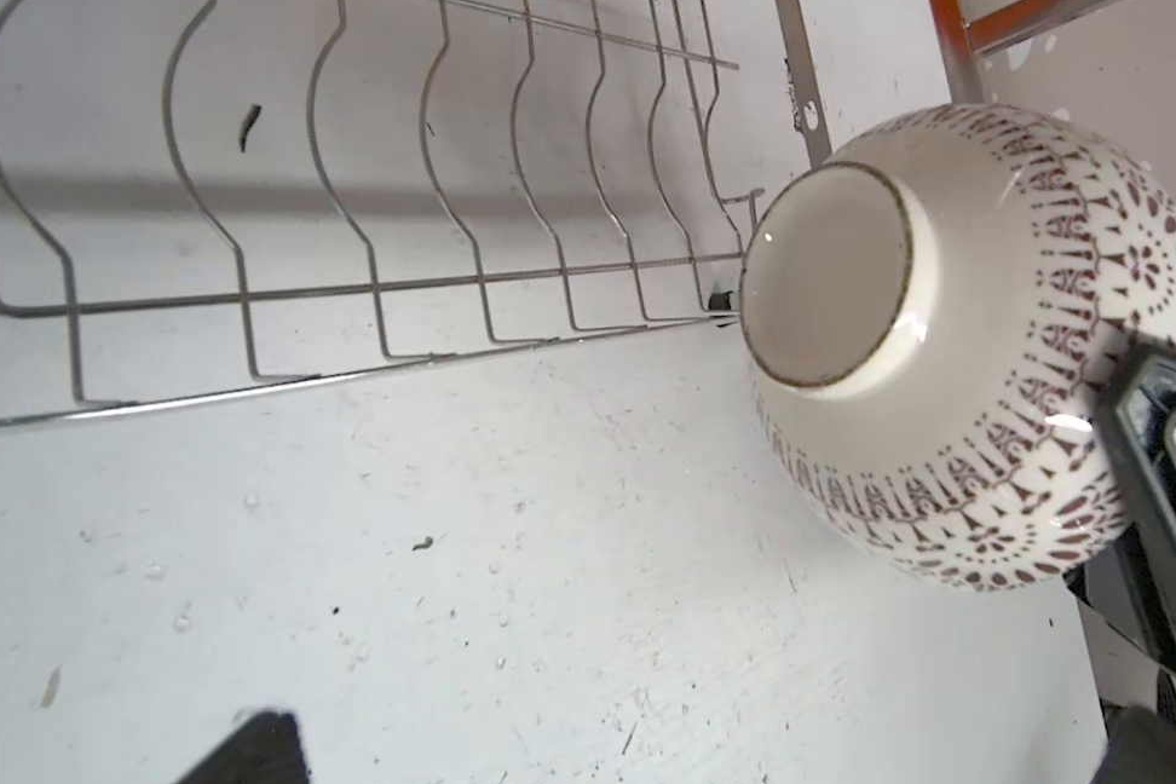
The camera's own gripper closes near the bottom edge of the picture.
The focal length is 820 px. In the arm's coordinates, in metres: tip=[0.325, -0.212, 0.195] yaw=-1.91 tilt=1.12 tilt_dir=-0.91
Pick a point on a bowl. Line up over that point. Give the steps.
Bowl: at (972, 258)
Spot straight below the gripper: (157, 697)
Error right in the image ~ 0.070 m
Error up in the image ~ 0.076 m
Image right, in the arm's axes = (cos(yaw), sin(yaw)) = (cos(-1.91), sin(-1.91)) = (-0.333, -0.943)
Image up, in the arm's axes = (-sin(yaw), cos(yaw)) = (0.943, -0.333)
Move = error right * image right + error up * image up = 0.070 * (-0.333, -0.943) + 0.076 * (0.943, -0.333) = (0.048, -0.091) m
Goal = tip + move = (0.325, -0.212) + (0.048, -0.091) = (0.373, -0.303) m
Distance to move = sqrt(0.048**2 + (-0.091)**2) = 0.103 m
Lined up already (within 0.02 m)? 0.103 >= 0.02, so no
